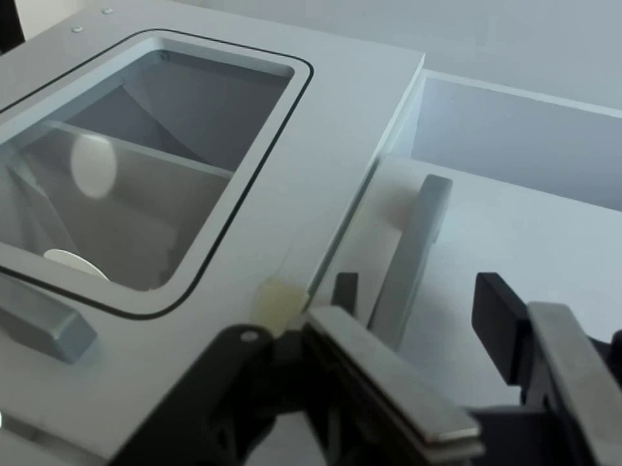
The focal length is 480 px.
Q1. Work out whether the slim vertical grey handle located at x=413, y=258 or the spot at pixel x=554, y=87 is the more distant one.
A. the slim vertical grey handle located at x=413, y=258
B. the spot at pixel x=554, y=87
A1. B.

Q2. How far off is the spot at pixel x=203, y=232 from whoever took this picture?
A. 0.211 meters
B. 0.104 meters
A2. A.

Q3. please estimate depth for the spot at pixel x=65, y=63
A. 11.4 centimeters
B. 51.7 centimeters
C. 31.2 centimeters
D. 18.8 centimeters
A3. C.

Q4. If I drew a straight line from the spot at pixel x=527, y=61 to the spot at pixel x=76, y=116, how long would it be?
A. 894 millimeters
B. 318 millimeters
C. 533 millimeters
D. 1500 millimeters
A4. B.

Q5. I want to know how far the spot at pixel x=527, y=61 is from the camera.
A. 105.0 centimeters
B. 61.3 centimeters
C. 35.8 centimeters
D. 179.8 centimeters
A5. C.

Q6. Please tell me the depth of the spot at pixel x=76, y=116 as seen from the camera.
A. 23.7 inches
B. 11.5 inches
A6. B.

